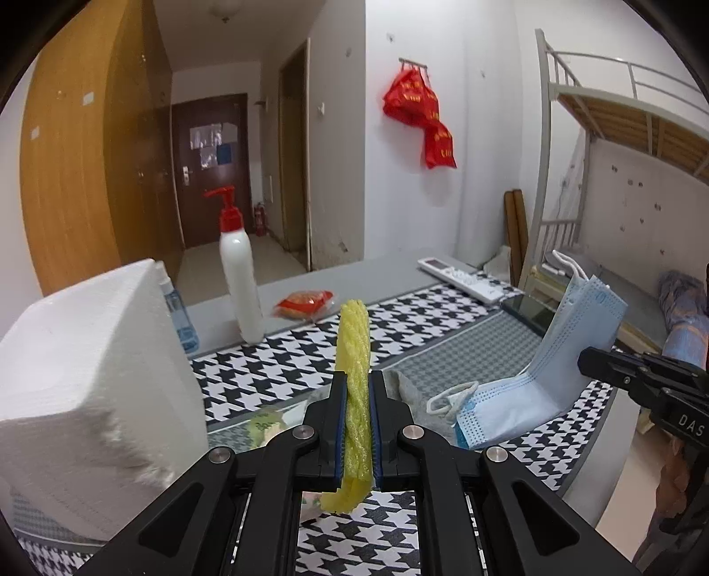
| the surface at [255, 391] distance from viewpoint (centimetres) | 27 |
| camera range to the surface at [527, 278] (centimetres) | 128 |
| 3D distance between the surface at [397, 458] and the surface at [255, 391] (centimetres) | 24 |
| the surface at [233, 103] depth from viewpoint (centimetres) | 254 |
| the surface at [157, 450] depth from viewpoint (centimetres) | 10 |
